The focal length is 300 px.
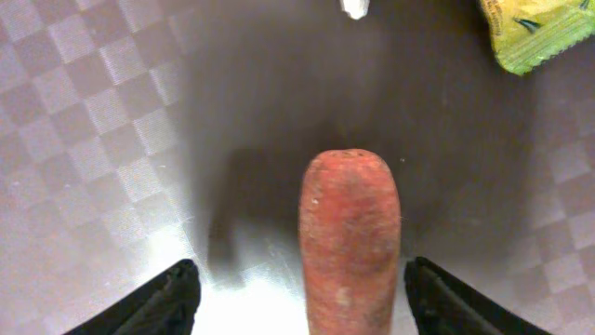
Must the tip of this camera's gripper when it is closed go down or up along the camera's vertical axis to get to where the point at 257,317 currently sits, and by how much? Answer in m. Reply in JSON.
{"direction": "down", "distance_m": 0.021}

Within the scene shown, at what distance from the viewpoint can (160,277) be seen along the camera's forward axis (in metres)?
0.08

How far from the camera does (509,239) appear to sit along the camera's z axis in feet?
0.35

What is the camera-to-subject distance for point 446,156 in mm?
103

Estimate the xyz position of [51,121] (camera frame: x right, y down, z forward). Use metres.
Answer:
(-0.084, -0.016, 0.101)

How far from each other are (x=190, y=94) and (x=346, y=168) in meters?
0.06

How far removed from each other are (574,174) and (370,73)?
79 mm

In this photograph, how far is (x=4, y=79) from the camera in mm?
100

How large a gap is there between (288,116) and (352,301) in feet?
0.20

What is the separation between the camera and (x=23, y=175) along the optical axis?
0.341ft

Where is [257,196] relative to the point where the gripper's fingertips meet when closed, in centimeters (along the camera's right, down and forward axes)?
(-1.4, -2.4, 0.9)

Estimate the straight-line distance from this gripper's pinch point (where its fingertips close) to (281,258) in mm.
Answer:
14

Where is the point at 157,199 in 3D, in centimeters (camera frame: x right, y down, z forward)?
(-5.0, 1.1, 10.5)

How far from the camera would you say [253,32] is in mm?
98

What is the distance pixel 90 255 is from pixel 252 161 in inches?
2.69

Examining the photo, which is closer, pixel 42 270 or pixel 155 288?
pixel 155 288

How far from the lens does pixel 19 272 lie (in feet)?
0.36

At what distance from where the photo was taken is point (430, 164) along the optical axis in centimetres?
10.3

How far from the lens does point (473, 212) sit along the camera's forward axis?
10.5 centimetres

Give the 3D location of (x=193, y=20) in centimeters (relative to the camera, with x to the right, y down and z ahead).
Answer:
(-3.5, -4.8, 9.8)

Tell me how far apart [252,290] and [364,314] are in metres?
0.04

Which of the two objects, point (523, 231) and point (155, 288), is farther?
point (523, 231)

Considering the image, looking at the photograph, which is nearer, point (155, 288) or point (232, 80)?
point (155, 288)

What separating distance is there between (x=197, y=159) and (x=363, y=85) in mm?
61

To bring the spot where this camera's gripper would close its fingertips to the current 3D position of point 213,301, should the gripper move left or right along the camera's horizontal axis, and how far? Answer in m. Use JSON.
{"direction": "left", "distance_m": 0.031}
